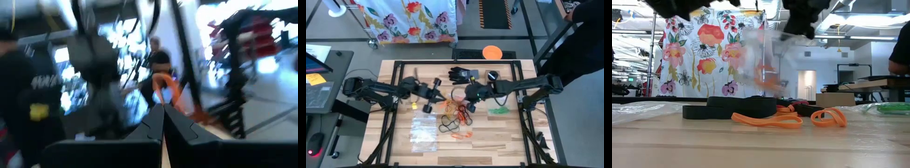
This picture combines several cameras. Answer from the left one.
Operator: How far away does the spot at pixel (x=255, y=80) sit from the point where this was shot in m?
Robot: 3.4 meters
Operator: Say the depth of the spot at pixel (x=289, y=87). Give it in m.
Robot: 2.7 meters
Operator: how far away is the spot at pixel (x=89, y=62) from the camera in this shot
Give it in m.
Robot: 0.2 meters
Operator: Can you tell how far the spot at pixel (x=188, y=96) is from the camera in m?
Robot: 0.7 meters
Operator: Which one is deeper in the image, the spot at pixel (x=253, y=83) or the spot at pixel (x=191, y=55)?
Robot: the spot at pixel (x=253, y=83)
